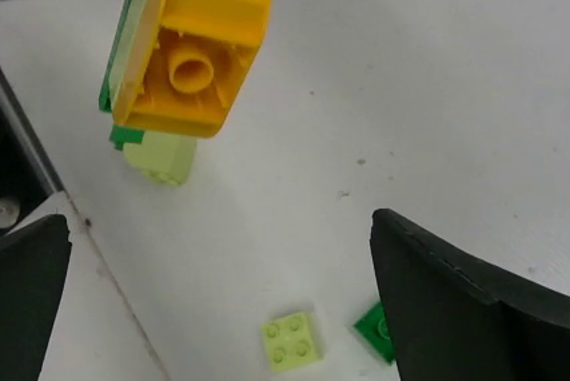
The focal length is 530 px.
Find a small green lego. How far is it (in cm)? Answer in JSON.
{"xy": [290, 342], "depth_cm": 34.1}
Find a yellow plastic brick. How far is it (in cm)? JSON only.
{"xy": [206, 12], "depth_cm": 14.8}
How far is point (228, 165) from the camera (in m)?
0.42
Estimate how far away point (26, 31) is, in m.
0.56
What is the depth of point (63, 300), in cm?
42.6
